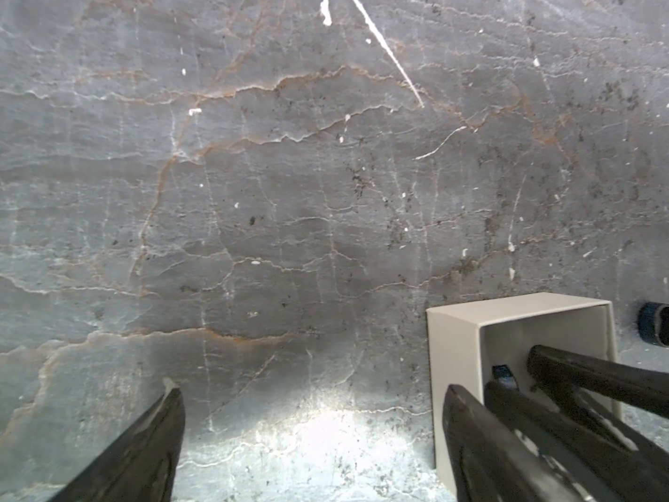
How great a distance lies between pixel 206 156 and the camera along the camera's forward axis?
0.118m

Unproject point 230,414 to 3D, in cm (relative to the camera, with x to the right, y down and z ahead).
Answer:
(-4.1, 5.8, 12.3)

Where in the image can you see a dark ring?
(657, 324)

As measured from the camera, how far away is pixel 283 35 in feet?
0.418

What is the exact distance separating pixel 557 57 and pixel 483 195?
0.091 meters

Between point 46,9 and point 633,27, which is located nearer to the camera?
point 46,9

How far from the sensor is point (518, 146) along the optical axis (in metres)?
0.169

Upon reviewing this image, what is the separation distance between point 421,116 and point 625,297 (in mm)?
158

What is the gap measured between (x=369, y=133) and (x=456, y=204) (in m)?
0.054

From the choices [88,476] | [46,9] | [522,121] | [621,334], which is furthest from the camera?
[621,334]

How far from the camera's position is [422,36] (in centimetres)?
15.0

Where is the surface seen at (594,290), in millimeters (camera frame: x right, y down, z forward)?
(143, 20, 186)

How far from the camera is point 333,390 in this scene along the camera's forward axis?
0.137 m

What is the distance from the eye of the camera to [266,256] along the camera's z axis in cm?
12.7

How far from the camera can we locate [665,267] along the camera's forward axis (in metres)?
0.206

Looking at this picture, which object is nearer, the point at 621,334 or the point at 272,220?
the point at 272,220

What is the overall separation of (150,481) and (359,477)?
91mm

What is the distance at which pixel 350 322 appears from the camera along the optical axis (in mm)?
139
